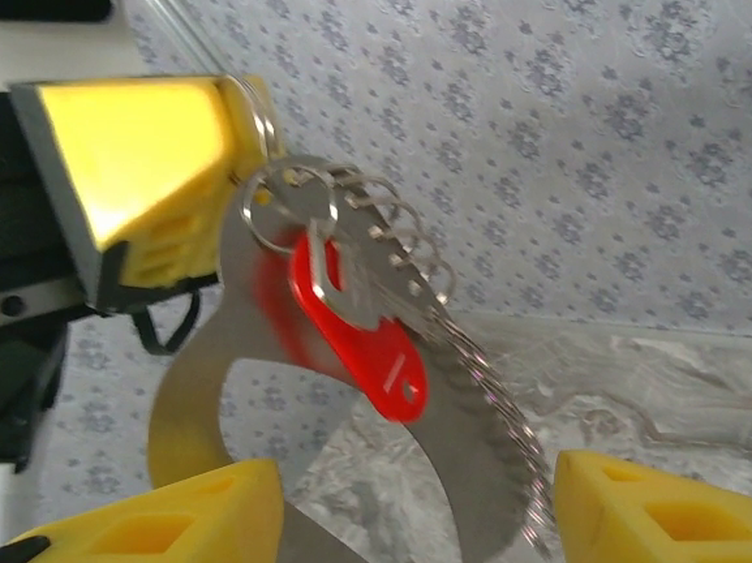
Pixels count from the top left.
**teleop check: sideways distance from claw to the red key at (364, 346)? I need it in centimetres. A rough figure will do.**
left: 1

